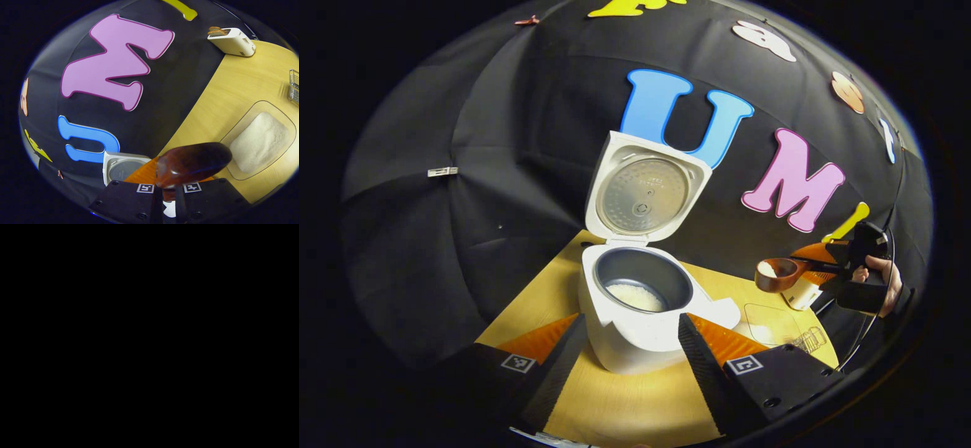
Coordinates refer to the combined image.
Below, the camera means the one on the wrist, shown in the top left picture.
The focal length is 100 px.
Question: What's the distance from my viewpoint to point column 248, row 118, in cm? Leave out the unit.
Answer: 18.8

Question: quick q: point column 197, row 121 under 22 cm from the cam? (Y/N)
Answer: N

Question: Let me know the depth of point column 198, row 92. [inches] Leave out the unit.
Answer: 18.9

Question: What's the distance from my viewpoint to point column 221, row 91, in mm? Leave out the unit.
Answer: 386

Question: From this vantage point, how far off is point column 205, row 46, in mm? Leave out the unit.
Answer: 323

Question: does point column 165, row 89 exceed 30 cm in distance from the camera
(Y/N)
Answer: Y

